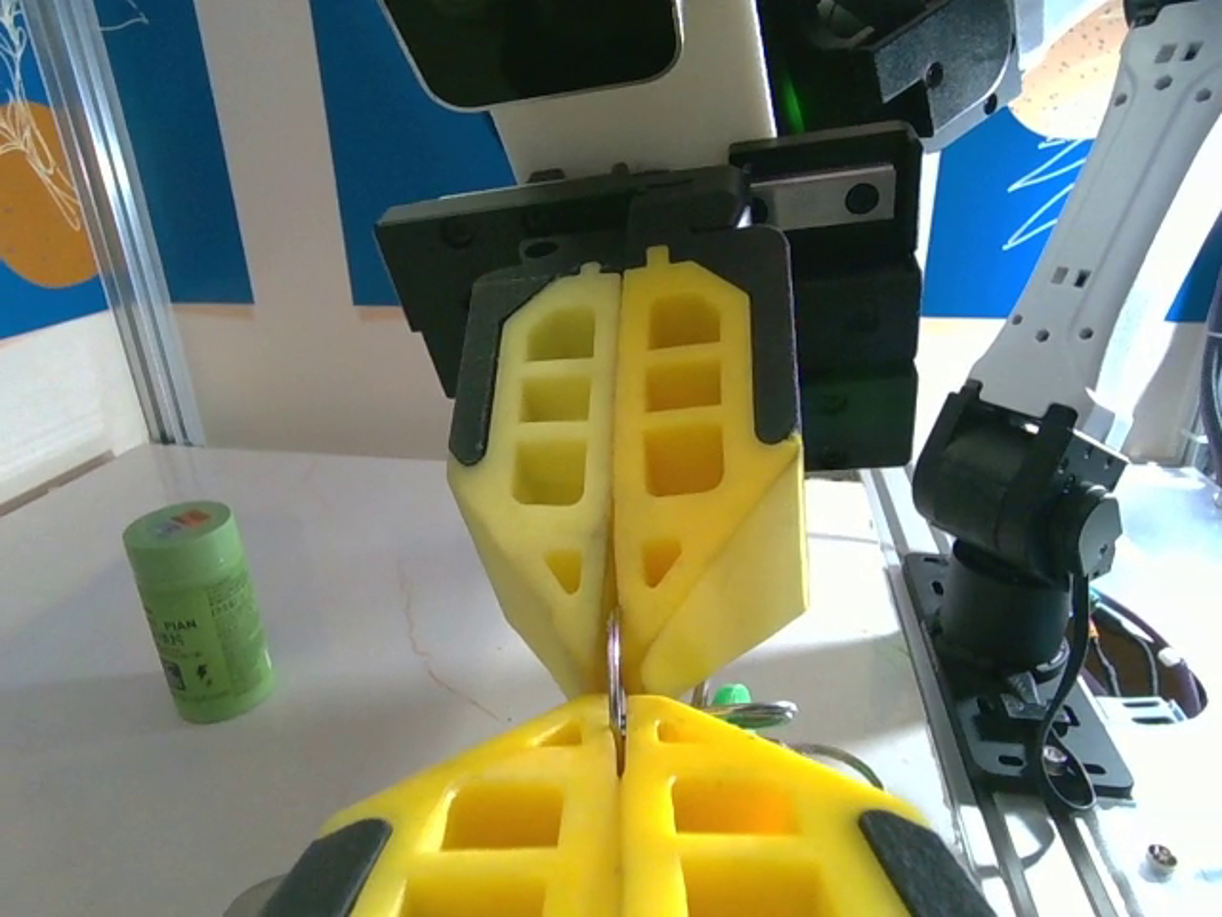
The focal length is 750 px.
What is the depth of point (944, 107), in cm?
20.9
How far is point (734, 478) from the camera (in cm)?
9.7
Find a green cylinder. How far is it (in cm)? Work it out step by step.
Pixel: (197, 608)
Endpoints: (171, 504), (236, 716)
Size in the image = √((236 - 171)² + (716 - 504)²) = 222 px
Real size ≈ 11.6 cm
Distance = focal length × real size / size in the image = 750 × 11.6 / 222 = 39.2 cm
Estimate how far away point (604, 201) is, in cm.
13.3
